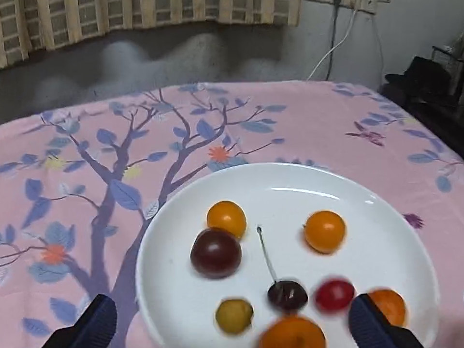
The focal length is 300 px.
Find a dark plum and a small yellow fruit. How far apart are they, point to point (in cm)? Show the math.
Dark plum: at (215, 253), depth ≈ 22.6 cm
Small yellow fruit: at (234, 316), depth ≈ 20.0 cm
Offset across the image ≈ 4.4 cm
Depth offset = 22.6 - 20.0 = 2.6 cm
Straight-line distance = √(offset across the image² + depth offset²) = √(4.4² + 2.6²) = 5.1 cm
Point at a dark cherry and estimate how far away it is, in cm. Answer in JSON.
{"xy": [286, 295], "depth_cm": 20.8}
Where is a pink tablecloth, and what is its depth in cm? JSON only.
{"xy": [42, 198], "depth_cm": 30.0}
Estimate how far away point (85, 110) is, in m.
0.448
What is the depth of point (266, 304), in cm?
23.2
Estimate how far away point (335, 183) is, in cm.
31.2
